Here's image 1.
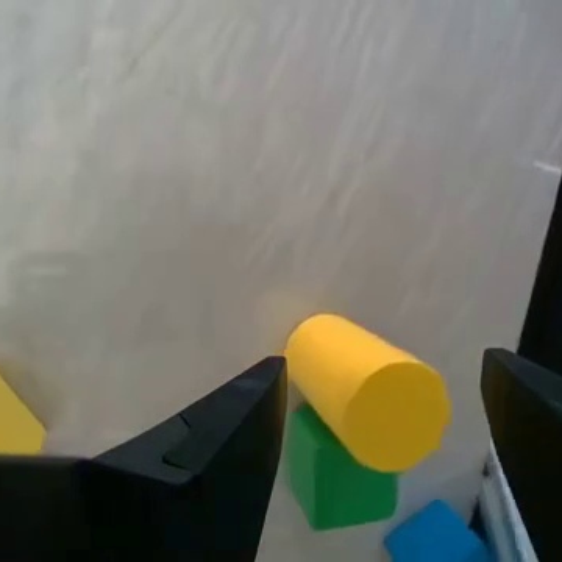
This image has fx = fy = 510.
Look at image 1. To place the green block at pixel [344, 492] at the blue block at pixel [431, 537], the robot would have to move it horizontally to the right in the image.
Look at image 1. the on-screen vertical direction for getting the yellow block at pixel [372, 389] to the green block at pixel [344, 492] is down
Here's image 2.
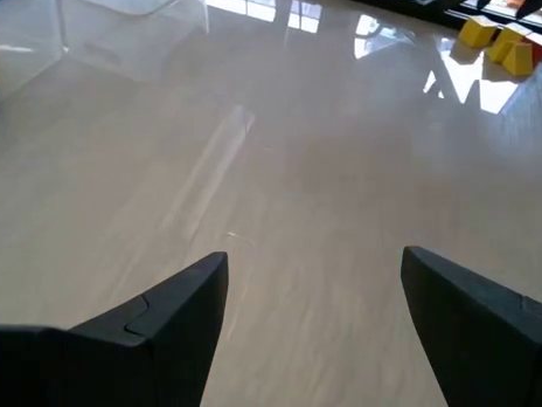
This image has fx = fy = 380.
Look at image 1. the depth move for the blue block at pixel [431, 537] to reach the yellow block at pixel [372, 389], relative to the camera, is closer
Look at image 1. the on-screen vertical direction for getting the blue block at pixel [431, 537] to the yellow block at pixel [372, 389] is up
